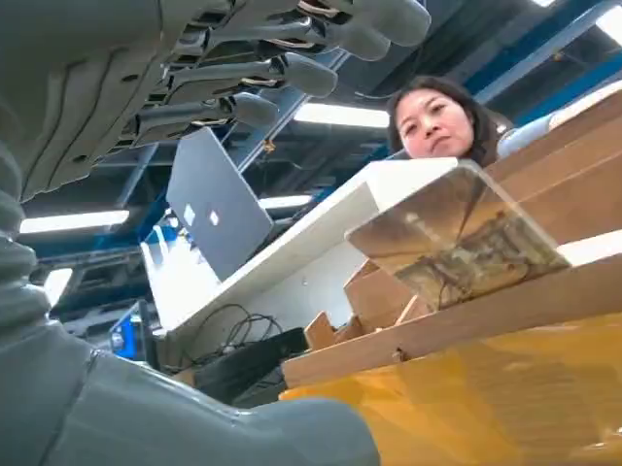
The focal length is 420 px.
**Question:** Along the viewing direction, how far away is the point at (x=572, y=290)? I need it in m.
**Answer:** I'd estimate 0.118 m.

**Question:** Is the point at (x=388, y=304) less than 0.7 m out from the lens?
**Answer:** Yes.

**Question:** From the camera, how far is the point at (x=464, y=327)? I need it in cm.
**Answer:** Looks like 14.9 cm.

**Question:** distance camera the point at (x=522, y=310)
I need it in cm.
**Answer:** Looks like 13.1 cm.

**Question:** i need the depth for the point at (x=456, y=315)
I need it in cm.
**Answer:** Its depth is about 15.0 cm.

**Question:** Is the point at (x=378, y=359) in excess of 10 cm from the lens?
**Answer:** Yes.

